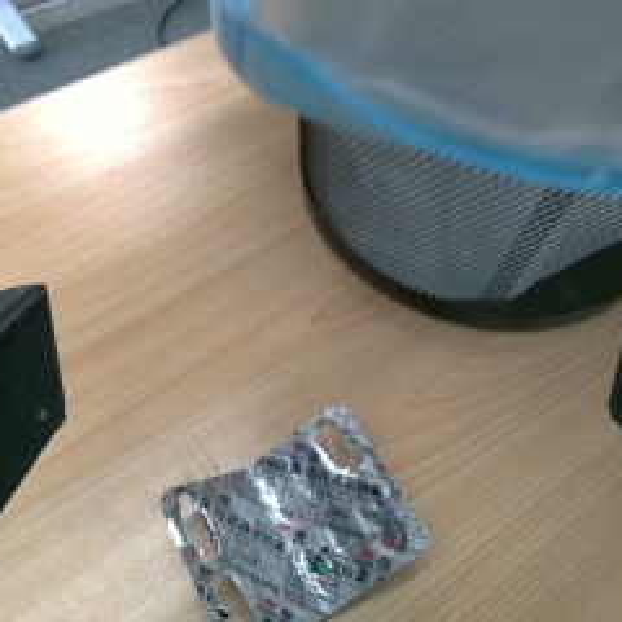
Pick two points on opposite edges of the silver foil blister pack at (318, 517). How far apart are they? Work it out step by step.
Actual size: about 6.9 cm
Opposite edges: (195, 581), (391, 480)
Size in pixels = sqrt((391 - 195)^2 + (581 - 480)^2) = 220 px
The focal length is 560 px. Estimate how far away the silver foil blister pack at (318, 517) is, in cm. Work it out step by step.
Distance = focal length * actual size / size in pixels = 560 * 6.9 / 220 = 17.6 cm
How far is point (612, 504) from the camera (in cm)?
21.2
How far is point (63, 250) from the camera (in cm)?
26.4
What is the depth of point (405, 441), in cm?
22.1
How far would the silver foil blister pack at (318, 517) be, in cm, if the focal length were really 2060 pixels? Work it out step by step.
Distance = focal length * actual size / size in pixels = 2060 * 6.9 / 220 = 64.6 cm
